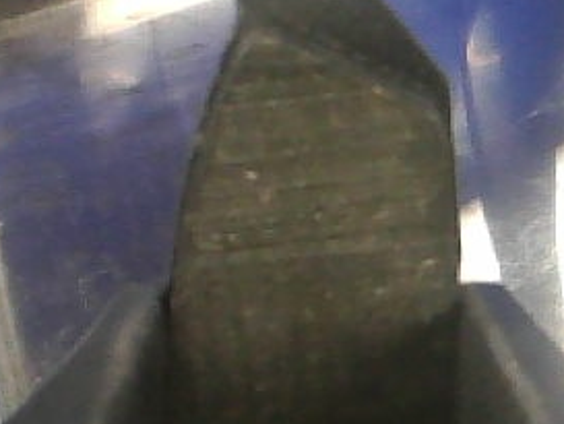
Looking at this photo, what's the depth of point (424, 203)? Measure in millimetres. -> The depth is 111 millimetres.
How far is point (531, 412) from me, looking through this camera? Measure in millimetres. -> 89 millimetres.
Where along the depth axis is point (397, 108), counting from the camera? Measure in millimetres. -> Its depth is about 107 millimetres.
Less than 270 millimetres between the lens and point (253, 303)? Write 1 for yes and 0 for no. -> 1
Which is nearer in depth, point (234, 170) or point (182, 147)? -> Point (234, 170), it seems.
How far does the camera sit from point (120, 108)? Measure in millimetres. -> 558 millimetres or so.
